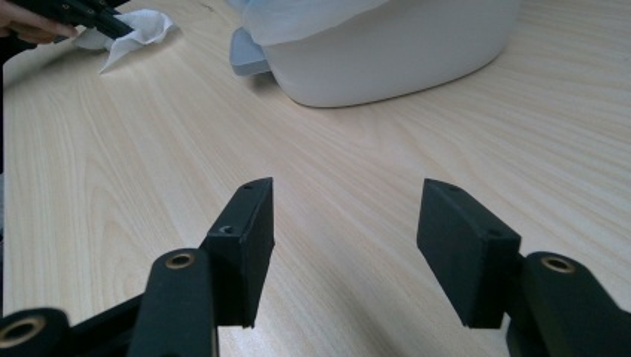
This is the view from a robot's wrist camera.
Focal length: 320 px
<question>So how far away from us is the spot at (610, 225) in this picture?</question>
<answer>14.3 cm</answer>
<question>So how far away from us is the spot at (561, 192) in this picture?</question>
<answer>15.8 cm</answer>
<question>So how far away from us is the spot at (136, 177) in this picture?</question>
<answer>23.7 cm</answer>
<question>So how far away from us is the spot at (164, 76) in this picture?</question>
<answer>32.8 cm</answer>
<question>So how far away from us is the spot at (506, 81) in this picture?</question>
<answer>21.5 cm</answer>
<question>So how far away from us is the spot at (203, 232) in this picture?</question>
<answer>19.1 cm</answer>
